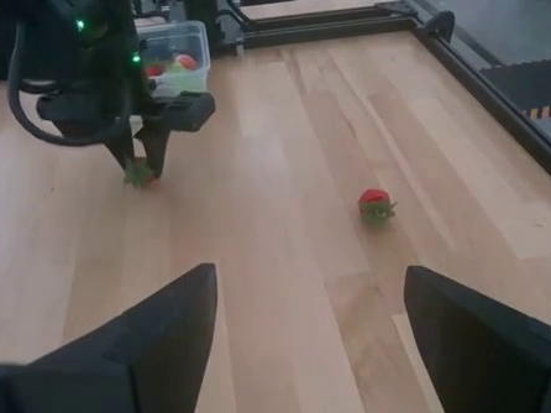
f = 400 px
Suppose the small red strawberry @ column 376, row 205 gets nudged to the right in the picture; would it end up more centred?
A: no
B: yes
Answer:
A
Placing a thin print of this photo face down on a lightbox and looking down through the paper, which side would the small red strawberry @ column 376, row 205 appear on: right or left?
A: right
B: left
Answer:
B
